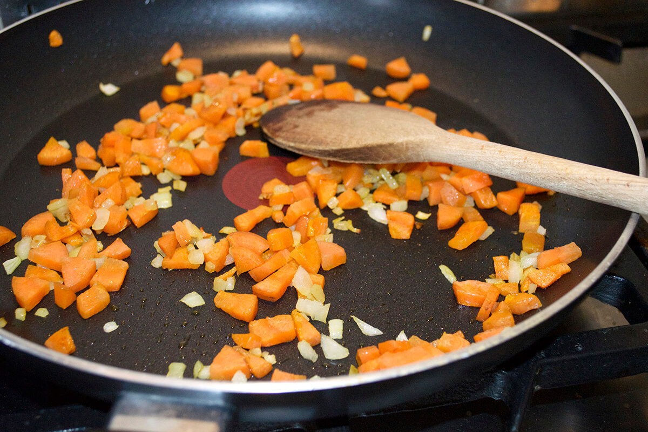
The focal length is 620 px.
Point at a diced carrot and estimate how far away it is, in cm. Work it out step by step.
Position in the image: (273, 330)
Edges: (249, 330), (295, 330)
Size in the image = 295 - 249 = 46 px
Physical size ≈ 1.9 cm
Depth = focal length * physical size / size in the image = 620 * 1.9 / 46 = 25.6 cm
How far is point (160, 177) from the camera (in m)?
0.329
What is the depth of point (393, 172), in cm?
33.9
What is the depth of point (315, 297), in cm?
27.4
